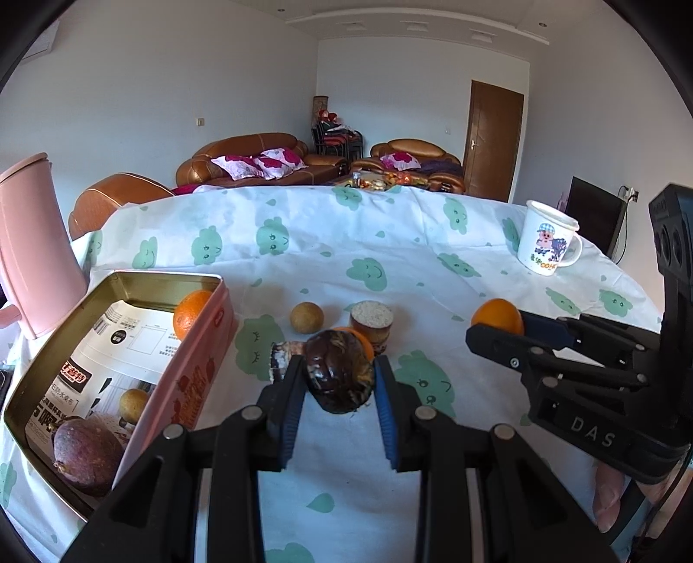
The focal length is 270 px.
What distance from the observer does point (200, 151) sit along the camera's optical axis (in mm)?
2177

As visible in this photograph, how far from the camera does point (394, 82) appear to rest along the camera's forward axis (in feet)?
10.388

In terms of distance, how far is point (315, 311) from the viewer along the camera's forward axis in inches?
8.38

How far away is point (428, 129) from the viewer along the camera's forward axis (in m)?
3.428

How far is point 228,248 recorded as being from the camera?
0.328 metres

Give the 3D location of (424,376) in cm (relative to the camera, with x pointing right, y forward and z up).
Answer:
(6.4, 18.5, -6.0)

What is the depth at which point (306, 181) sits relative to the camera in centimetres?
263.6

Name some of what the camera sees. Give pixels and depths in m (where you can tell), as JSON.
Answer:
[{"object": "small tan fruit", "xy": [133, 404], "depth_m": 0.121}, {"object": "purple passion fruit", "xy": [87, 451]}, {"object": "white tablecloth", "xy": [390, 242], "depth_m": 0.366}, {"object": "dark brown passion fruit", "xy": [339, 376], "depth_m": 0.101}, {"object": "open pink tin", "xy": [197, 368], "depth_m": 0.151}, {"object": "tan round fruit", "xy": [306, 317], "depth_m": 0.209}]

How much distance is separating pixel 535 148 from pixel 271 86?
3893 millimetres

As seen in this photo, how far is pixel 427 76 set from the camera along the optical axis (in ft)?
9.600

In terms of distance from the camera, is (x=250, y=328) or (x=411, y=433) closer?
(x=411, y=433)

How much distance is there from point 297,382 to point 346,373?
2.0cm

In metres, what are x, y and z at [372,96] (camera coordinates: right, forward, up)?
(0.552, 3.405, 3.276)

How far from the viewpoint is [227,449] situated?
60 mm

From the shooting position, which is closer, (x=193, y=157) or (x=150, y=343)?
(x=150, y=343)

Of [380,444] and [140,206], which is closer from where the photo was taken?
[380,444]

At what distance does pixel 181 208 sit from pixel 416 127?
4316mm

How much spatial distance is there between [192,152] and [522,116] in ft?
15.286
